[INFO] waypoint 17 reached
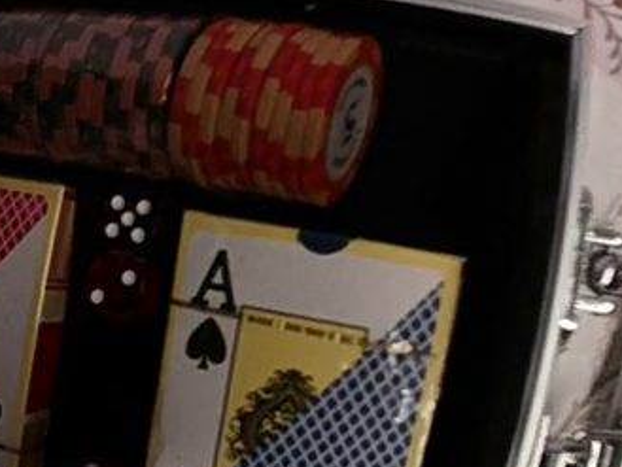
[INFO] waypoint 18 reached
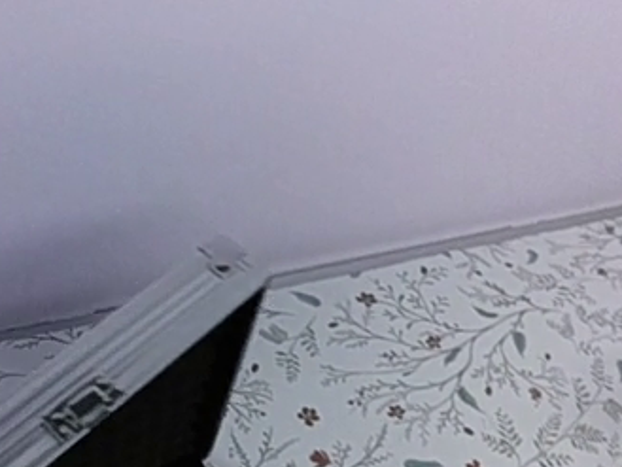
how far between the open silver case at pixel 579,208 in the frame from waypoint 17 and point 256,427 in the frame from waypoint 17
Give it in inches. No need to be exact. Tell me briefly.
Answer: ~3 inches
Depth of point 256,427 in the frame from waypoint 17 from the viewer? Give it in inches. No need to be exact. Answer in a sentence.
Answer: That's 6 inches.
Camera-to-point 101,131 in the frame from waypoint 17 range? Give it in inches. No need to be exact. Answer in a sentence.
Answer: That's 5 inches.
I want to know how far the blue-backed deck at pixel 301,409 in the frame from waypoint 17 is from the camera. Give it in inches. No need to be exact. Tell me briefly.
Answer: Around 6 inches.
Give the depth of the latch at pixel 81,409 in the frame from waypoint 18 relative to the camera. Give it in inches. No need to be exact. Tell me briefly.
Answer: About 8 inches from the camera.
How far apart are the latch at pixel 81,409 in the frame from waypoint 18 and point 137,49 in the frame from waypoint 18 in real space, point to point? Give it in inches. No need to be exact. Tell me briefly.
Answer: 11 inches
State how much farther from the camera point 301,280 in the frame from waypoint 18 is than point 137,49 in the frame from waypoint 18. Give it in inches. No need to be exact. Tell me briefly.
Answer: By about 8 inches.
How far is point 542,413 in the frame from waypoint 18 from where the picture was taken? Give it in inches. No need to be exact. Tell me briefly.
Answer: About 21 inches from the camera.
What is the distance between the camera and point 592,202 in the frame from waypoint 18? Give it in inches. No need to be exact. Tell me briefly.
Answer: 31 inches from the camera.
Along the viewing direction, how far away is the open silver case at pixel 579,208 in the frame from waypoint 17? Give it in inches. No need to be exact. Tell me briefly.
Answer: Estimated at 5 inches.
